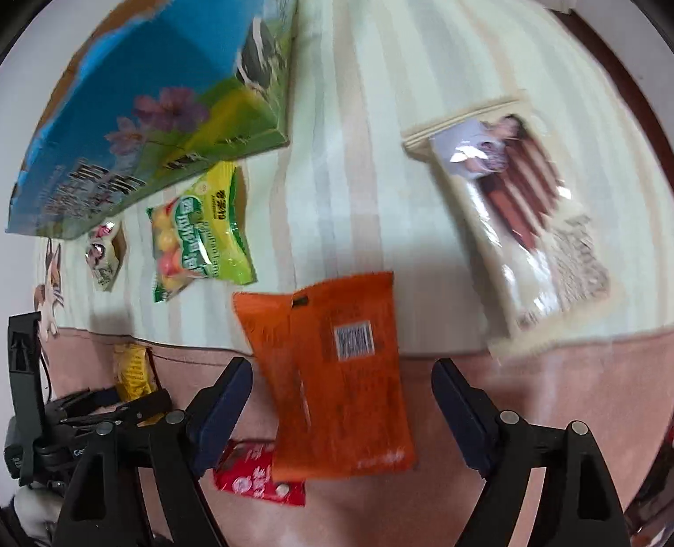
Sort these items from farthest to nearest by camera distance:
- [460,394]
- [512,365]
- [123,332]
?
[123,332]
[512,365]
[460,394]

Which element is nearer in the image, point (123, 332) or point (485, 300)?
point (485, 300)

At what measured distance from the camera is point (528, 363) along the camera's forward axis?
4.88 inches

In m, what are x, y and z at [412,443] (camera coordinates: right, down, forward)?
(0.044, 0.097, 0.129)

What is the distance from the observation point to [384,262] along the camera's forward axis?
5.76 inches

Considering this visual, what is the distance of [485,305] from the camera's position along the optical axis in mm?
133

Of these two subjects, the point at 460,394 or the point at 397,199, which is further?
the point at 397,199

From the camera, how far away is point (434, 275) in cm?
14.1

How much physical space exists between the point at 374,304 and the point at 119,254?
0.237 m

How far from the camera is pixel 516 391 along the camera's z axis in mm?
124

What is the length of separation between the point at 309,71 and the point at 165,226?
0.150 meters

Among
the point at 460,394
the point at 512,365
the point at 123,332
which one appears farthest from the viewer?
the point at 123,332

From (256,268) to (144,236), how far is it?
0.116 meters

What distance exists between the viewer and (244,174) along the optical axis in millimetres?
166

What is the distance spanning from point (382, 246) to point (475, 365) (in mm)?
86

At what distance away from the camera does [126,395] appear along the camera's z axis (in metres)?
0.175

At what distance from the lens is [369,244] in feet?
0.481

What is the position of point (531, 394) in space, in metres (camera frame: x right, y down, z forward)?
(0.118, 0.071, 0.121)

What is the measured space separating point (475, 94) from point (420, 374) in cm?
17.6

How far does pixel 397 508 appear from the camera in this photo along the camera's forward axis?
5.05 inches

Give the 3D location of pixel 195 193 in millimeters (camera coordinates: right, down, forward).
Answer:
(-95, -55, 159)

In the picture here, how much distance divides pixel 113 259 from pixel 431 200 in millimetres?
265

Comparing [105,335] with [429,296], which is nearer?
[429,296]
